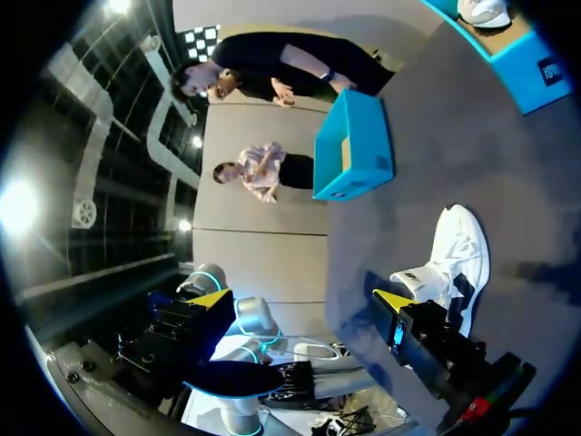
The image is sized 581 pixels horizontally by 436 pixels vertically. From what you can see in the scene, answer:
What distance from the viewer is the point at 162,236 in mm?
4155

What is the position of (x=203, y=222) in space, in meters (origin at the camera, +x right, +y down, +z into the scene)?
(-1.049, -0.004, 1.826)

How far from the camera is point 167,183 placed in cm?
408.9

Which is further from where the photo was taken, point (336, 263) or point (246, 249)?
point (246, 249)

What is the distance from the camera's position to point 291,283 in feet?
6.475

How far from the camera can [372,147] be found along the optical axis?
0.481m

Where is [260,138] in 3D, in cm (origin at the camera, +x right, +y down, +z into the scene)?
(-46.0, -90.6, 186.3)

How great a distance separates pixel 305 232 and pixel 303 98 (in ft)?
5.189

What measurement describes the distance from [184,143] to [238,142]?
13.129ft

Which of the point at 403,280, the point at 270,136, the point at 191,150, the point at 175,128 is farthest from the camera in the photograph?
the point at 191,150

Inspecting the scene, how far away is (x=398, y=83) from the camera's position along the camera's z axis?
1.353 ft

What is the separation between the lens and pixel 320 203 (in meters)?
2.069

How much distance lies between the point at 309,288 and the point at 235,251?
0.883m

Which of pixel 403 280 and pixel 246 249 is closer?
pixel 403 280

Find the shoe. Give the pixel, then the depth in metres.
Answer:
(453, 259), 0.211 metres

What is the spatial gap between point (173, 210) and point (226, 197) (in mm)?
3934

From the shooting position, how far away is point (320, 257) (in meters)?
2.051

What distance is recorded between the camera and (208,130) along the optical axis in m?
1.738
